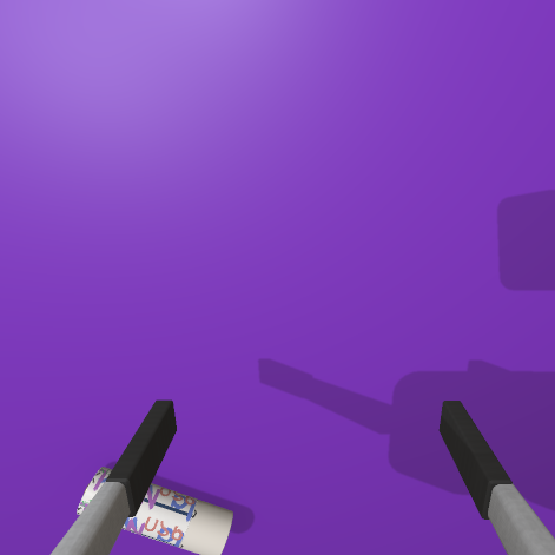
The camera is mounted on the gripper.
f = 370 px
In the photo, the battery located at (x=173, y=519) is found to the left of the gripper.
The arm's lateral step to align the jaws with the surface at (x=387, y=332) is 0.034 m right.
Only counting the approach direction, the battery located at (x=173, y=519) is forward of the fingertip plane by 0.030 m.
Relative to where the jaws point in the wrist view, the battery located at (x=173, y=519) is 0.083 m down.
